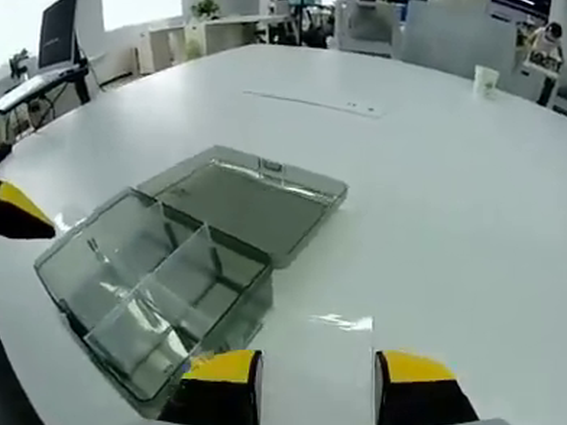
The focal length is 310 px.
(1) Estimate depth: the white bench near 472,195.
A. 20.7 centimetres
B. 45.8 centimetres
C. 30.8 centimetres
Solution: C
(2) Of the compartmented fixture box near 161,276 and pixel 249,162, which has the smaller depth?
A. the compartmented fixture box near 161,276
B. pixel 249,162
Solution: A
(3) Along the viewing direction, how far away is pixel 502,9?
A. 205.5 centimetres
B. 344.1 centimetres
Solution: B
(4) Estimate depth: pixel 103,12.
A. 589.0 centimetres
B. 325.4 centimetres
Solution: B
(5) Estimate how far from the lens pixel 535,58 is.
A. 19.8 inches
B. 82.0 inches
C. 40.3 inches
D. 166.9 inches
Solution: B
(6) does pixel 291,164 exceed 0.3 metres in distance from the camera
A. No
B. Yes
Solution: B
